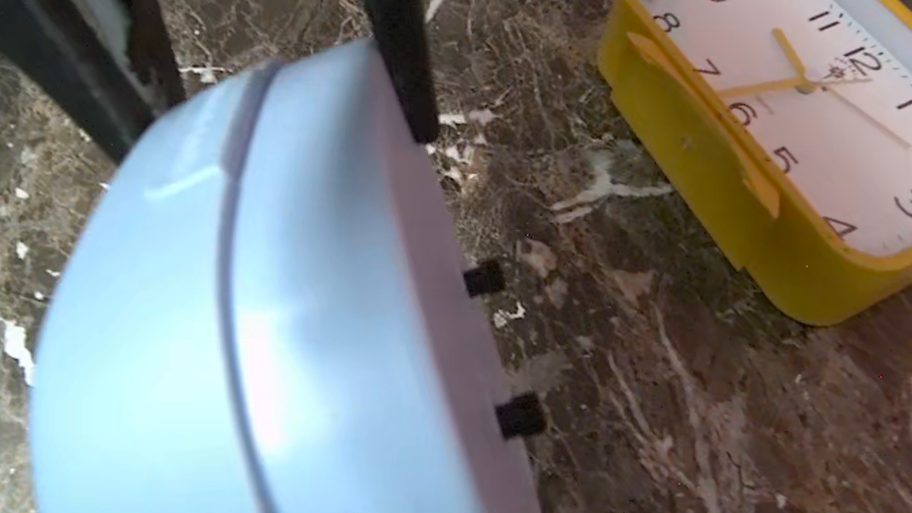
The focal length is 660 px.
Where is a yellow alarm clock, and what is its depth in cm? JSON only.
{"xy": [849, 159], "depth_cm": 24.1}
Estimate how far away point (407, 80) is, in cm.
10.3
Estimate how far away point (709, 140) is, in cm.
24.0
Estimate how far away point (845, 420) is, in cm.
22.4
